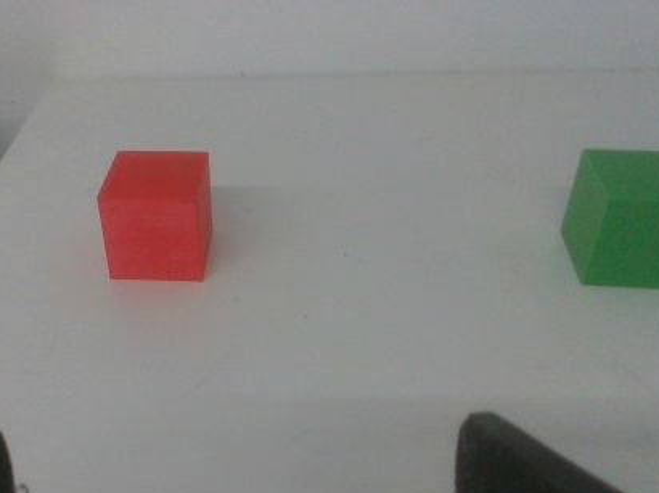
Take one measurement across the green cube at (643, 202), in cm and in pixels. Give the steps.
True size ≈ 6.7 cm
Endpoints: (638, 286), (646, 152)
Apparent size = √((646 − 638)² + (286 − 152)²) = 134 px
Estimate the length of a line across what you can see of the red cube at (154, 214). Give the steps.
True size ≈ 6.8 cm
Endpoints: (154, 151), (154, 280)
Apparent size = 280 − 151 = 129 px
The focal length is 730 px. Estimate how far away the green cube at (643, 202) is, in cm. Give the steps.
Distance from the camera = focal length × true size / apparent size = 730 × 6.7 / 134 = 36.5 cm
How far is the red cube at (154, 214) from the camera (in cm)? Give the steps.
Distance from the camera = focal length × true size / apparent size = 730 × 6.8 / 129 = 38.5 cm
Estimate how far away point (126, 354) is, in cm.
33.7
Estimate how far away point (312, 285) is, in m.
0.37
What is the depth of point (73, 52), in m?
0.60
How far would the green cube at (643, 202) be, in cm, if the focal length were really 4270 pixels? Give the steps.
Distance from the camera = focal length × true size / apparent size = 4270 × 6.7 / 134 = 213.5 cm
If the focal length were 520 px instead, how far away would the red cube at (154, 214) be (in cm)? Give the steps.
Distance from the camera = focal length × true size / apparent size = 520 × 6.8 / 129 = 27.4 cm
